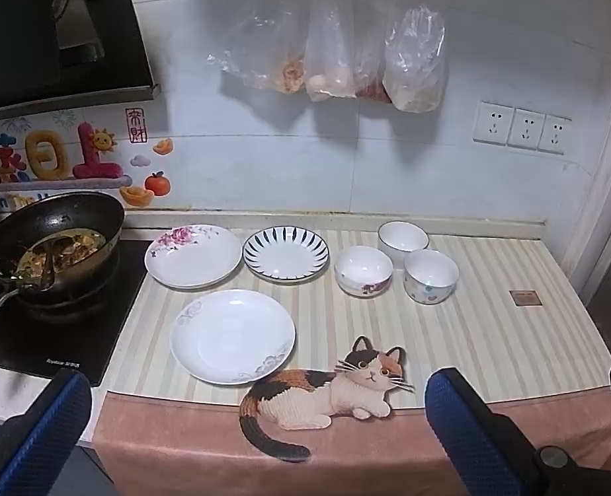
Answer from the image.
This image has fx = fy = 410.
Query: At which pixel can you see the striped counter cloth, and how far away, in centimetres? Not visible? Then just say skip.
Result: (487, 333), 72 centimeters
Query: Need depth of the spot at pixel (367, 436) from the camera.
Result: About 55 centimeters.
